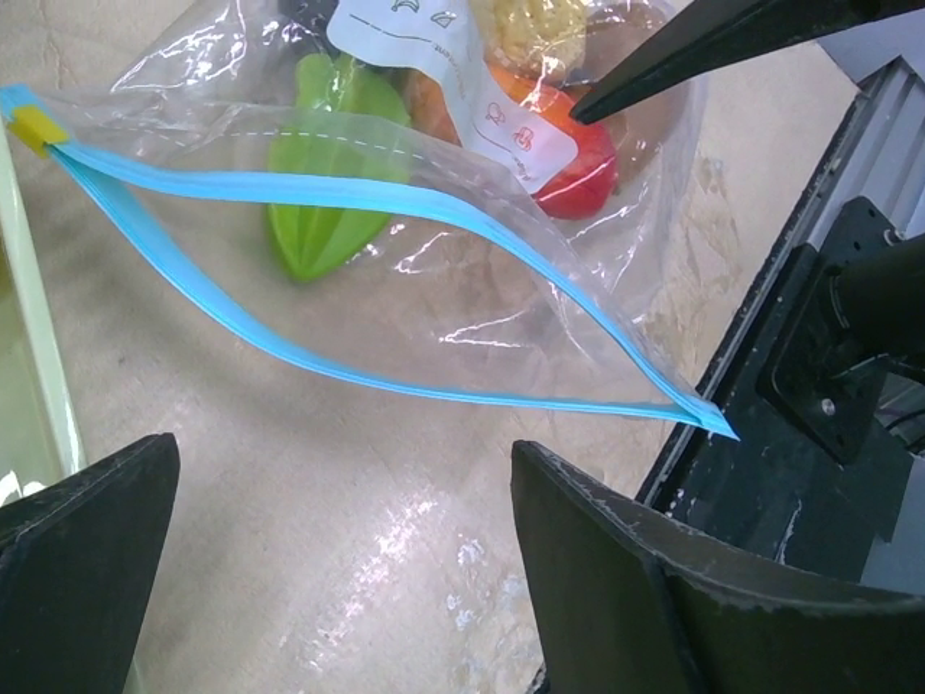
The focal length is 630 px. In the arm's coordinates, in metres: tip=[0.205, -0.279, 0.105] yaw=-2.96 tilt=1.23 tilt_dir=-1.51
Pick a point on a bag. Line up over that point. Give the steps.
Bag: pixel (349, 227)
Spot straight below the gripper: (265, 501)
Gap right in the image ≈ 0.018 m
Gap up in the image ≈ 0.099 m
Image right, in the arm's axes = (cos(yaw), sin(yaw)) = (cos(-2.96), sin(-2.96)) = (-0.984, -0.181)
Image up, in the arm's axes = (-sin(yaw), cos(yaw)) = (0.181, -0.984)
Move = gap right * image right + gap up * image up = 0.018 * (-0.984, -0.181) + 0.099 * (0.181, -0.984) = (0.000, -0.101) m
Goal = tip + move = (0.205, -0.279) + (0.000, -0.101) = (0.205, -0.380) m
Distance to move = sqrt(0.000^2 + (-0.101)^2) = 0.101 m
Lined up to begin with (within 0.02 m)? 0.101 >= 0.02, so no
